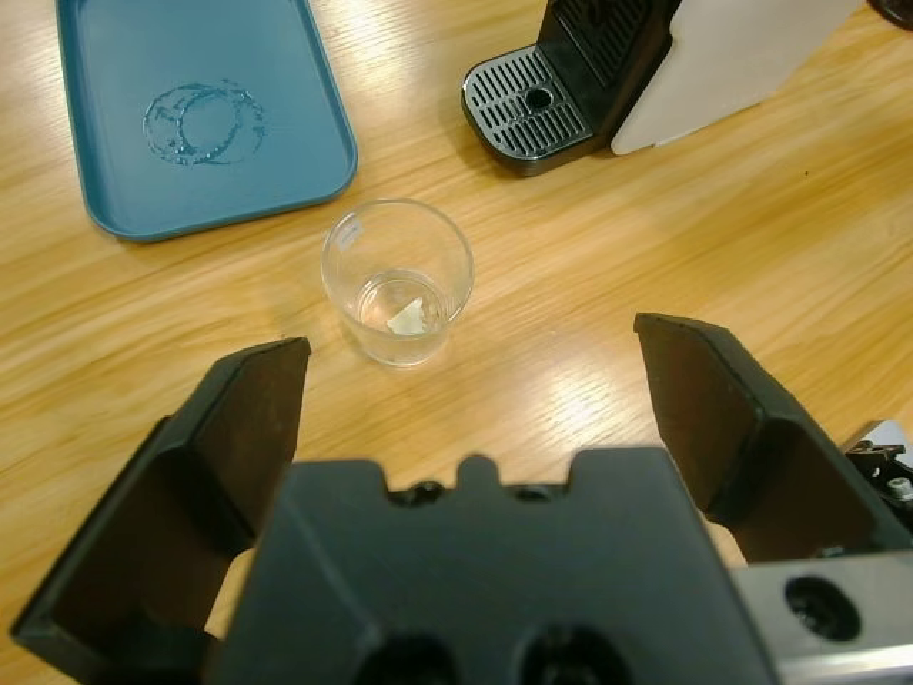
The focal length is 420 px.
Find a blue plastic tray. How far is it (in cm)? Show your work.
Position in the image: (207, 114)
Opposite edges: (73, 125), (334, 87)
Apparent size = sqrt((334 - 73)**2 + (125 - 87)**2) = 264 px
True size ~ 17.2 cm
Distance = focal length * true size / apparent size = 420 * 17.2 / 264 = 27.4 cm
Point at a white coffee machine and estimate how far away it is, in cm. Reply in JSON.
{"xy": [622, 74], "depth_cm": 25.5}
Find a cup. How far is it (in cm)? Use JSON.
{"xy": [394, 260], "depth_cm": 28.7}
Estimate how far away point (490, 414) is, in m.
0.277
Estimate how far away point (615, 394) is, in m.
0.292
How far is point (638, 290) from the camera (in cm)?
31.0
